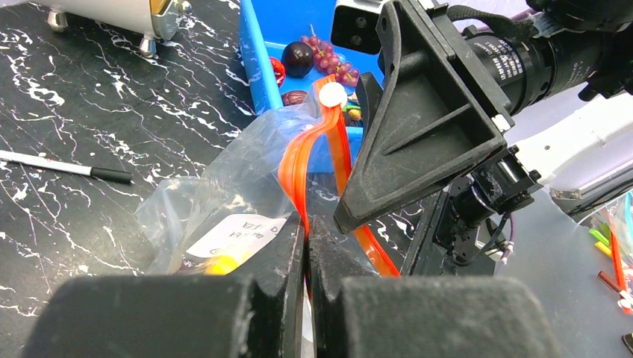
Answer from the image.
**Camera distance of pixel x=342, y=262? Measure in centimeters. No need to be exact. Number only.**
9

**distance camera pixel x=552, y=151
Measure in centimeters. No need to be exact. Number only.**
44

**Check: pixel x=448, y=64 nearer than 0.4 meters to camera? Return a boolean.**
True

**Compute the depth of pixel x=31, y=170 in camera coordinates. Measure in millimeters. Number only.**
354

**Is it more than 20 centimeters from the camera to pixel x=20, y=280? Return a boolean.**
True

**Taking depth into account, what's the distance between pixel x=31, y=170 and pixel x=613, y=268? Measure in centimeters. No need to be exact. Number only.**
100

